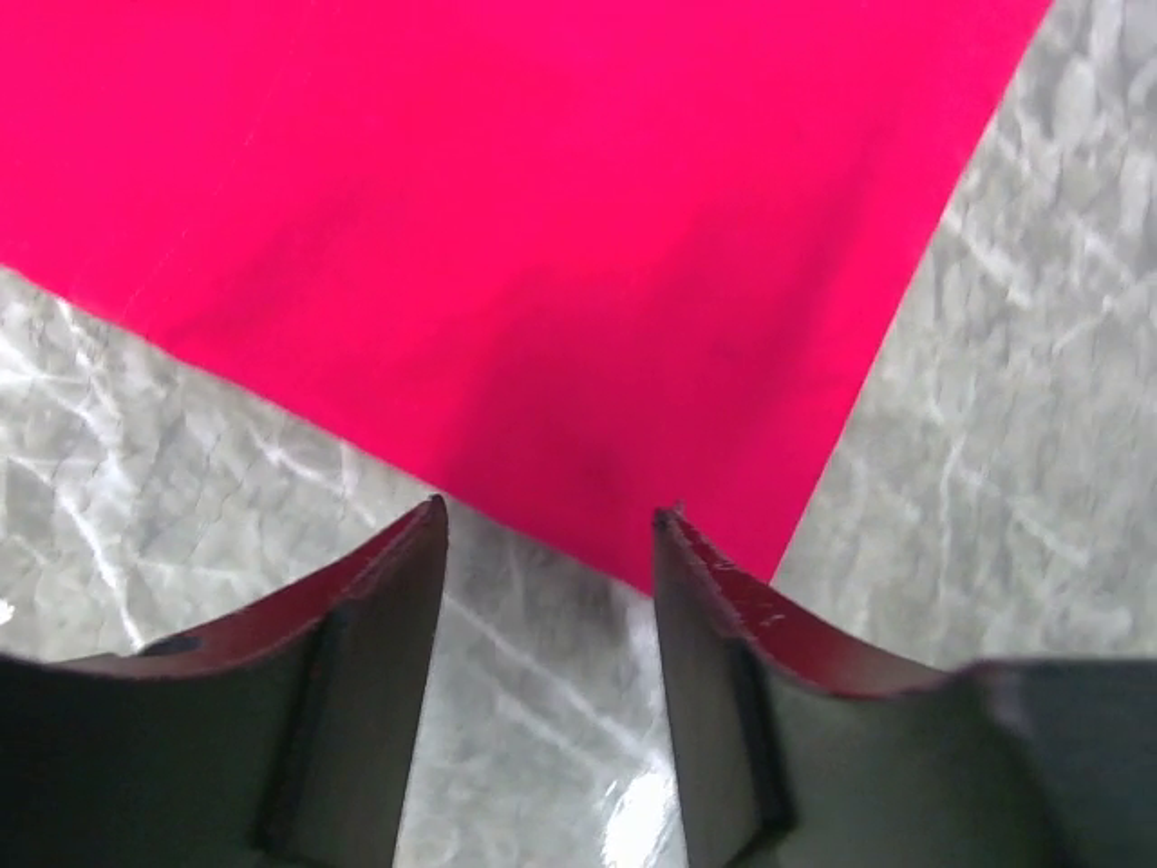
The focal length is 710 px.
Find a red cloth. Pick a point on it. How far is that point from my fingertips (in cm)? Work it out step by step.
Where the fingertips would meet: pixel (547, 523), depth: about 14.9 cm
Red cloth: pixel (572, 254), depth: about 19.3 cm
Ahead = object depth - fingertip depth = 19.3 - 14.9 = 4.4 cm
Right of the fingertips: about 0.5 cm
Down from the fingertips: about -6.8 cm
Total distance = sqrt(ahead^2 + right^2 + down^2) = sqrt(4.4^2 + 0.5^2 + (-6.8)^2) = 8.1 cm
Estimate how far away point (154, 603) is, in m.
0.195
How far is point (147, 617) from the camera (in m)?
0.195
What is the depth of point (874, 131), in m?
0.198
